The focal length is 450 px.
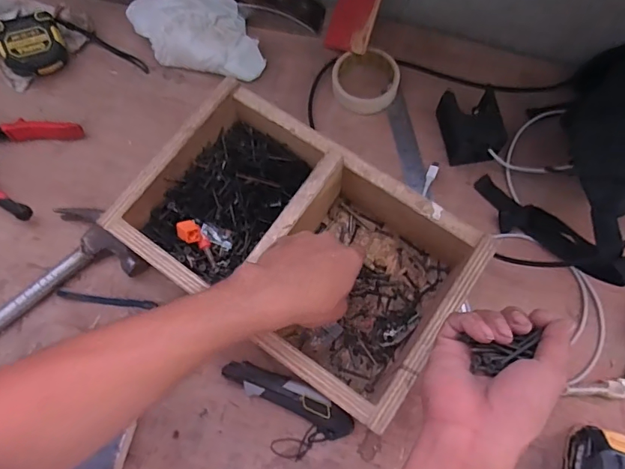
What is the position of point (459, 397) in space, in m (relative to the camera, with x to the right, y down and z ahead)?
(0.096, 0.106, 0.291)

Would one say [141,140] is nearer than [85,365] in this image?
No

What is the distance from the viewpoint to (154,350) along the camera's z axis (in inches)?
11.99

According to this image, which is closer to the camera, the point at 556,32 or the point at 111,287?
the point at 111,287

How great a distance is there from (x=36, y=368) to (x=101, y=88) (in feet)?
1.558

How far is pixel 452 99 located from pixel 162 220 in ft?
1.246

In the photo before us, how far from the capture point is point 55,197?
57.8 cm

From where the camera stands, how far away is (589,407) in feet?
1.643

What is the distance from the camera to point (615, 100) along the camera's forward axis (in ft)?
1.510

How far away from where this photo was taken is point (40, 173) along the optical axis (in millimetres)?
590

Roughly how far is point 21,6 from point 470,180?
2.251ft

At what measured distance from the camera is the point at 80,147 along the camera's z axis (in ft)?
1.976

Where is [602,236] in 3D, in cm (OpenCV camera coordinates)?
(28.8, 0.2, 44.5)

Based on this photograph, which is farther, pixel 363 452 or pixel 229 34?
pixel 229 34

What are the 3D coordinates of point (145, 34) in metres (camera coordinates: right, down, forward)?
(-0.229, -0.275, 0.614)

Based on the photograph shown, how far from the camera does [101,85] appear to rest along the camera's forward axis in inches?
25.11

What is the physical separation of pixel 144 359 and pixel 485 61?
0.599 meters

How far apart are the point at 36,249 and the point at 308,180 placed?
0.376m

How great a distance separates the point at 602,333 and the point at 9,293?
70.9 cm

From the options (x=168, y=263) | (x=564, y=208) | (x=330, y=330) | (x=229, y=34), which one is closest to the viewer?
(x=168, y=263)

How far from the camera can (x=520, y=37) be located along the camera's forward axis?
633 mm

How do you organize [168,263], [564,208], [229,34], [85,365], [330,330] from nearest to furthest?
[85,365] < [168,263] < [330,330] < [564,208] < [229,34]

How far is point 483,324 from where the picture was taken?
0.324 meters
